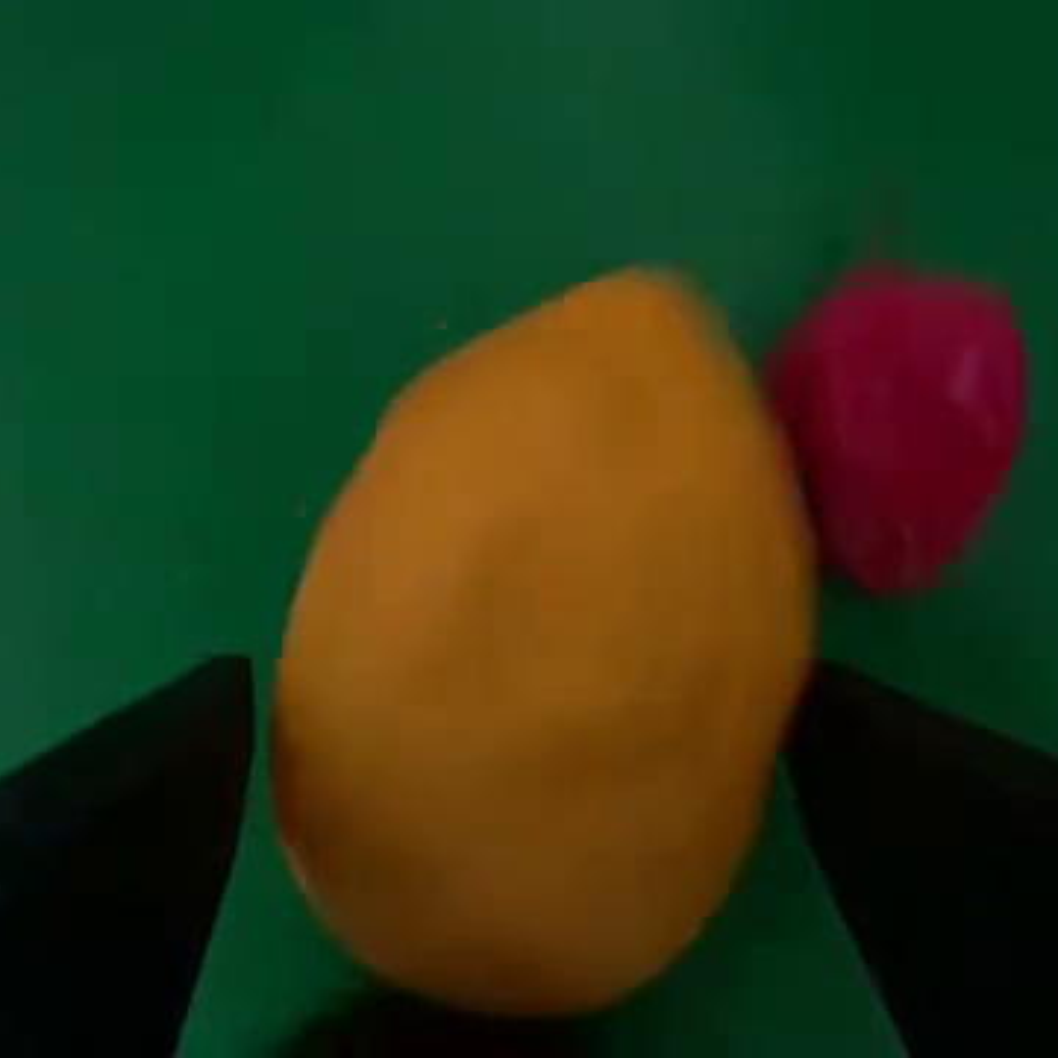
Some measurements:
Roughly how long would you say the yellow lemon is? Reply in plain English.
Answer: I make the yellow lemon about 8 cm.
How much jaw opening does the yellow lemon require? Reply in plain English.
Answer: I'd put it at 5 cm.
Camera distance of the small red berry? Reply in plain English.
Answer: The camera is 11 cm from the small red berry.
Estimate the distance from the camera to the yellow lemon. Reply in plain English.
Answer: 9 cm.
